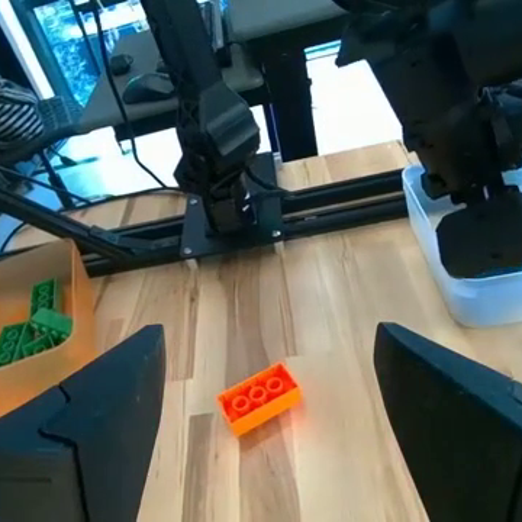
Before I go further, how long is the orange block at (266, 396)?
6.5 cm

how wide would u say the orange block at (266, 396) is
3.6 cm

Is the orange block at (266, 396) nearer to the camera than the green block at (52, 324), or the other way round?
the orange block

